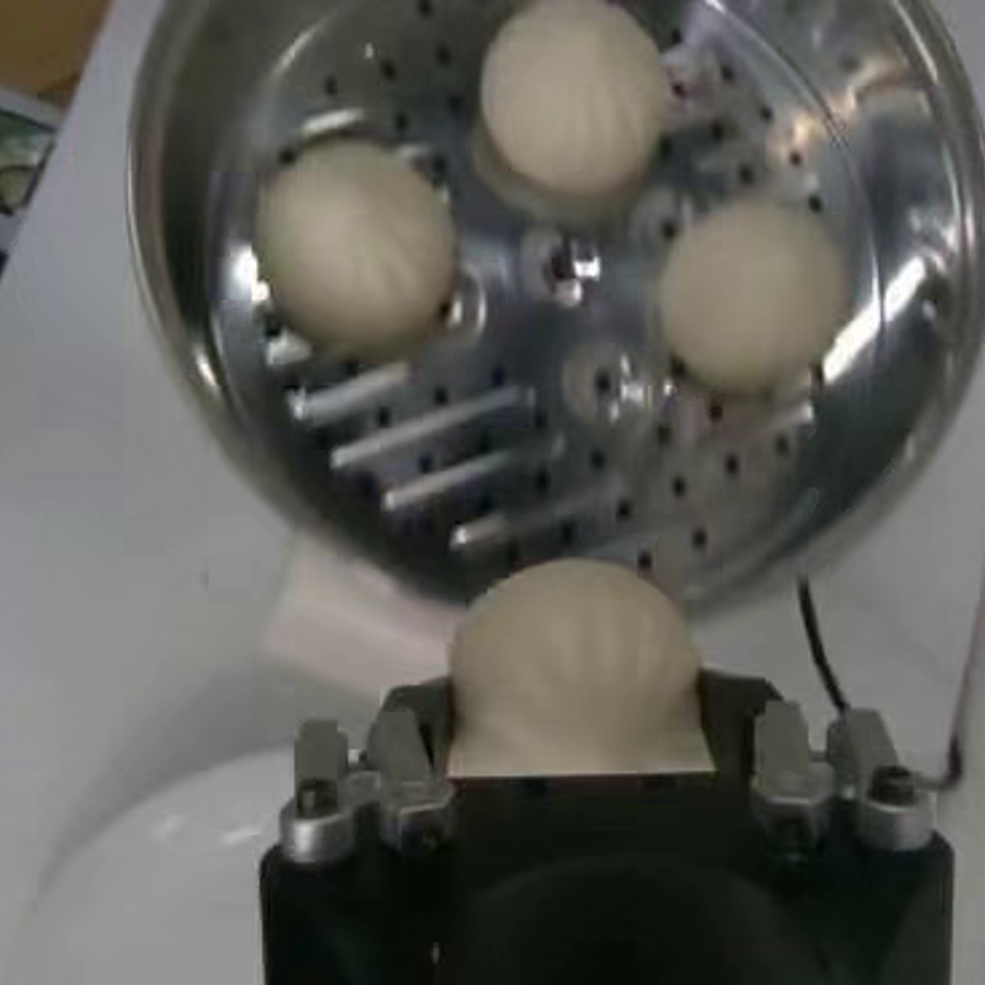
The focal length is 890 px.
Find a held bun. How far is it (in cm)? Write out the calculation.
Location: (576, 662)
Edges: (451, 670), (700, 665)
Span in pixels = sqrt((700 - 451)^2 + (670 - 665)^2) = 249 px
Physical span ≈ 6.7 cm
Depth = focal length * physical span / span in pixels = 890 * 6.7 / 249 = 23.9 cm
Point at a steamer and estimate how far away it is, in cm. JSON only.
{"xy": [220, 402], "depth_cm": 27.6}
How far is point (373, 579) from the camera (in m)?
0.288
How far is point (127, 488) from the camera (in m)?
0.479
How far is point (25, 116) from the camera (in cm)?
102.3
